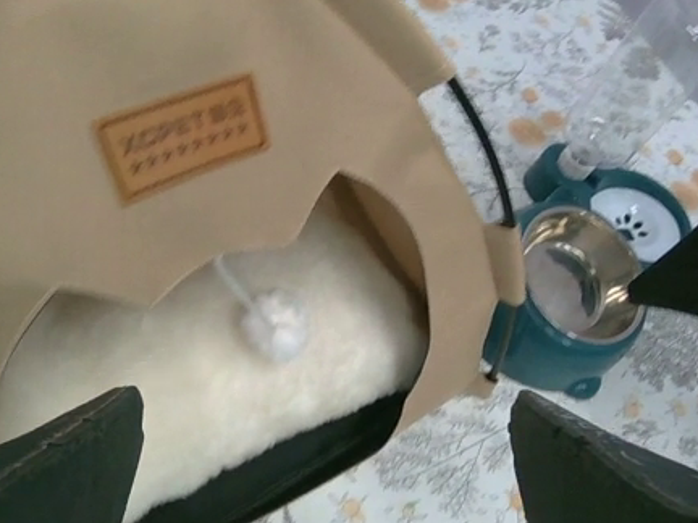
left shift needed to align gripper with the bottle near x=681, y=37? (Y/N)
Answer: N.
Would moving the gripper 30 cm in its pointing direction leave it still before the white pompom? (Y/N)
Answer: N.
Would the hand remain short of the bottle following a 20 cm forward move along its axis? (Y/N)
Answer: Y.
can u tell if the white pompom is left or right of gripper
Answer: To reach the white pompom, the hand has to go left.
